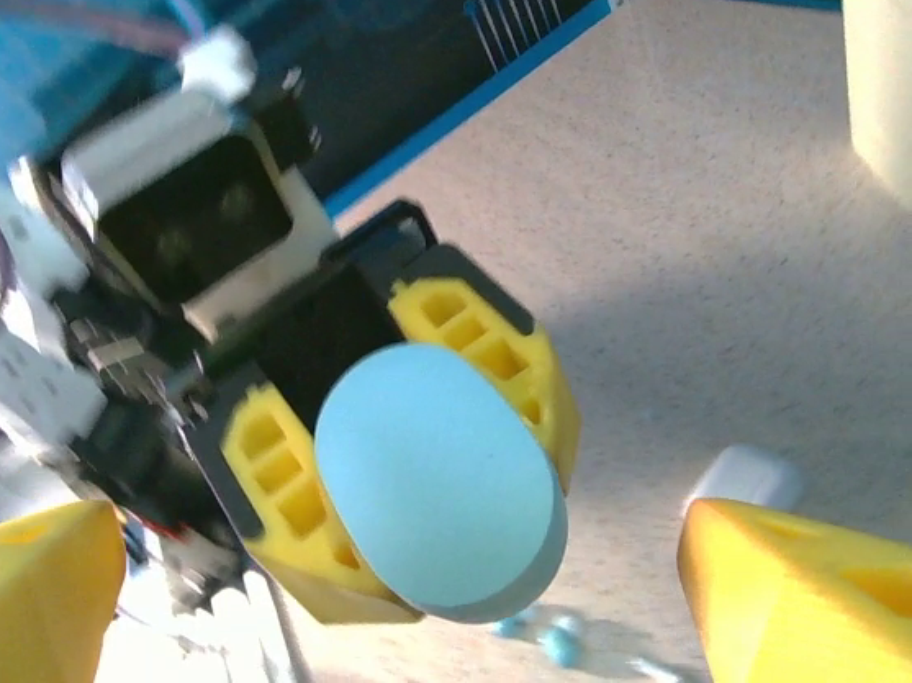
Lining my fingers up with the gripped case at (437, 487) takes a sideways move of 0.8 cm to the right.
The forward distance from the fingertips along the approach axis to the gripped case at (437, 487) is 2.5 cm.
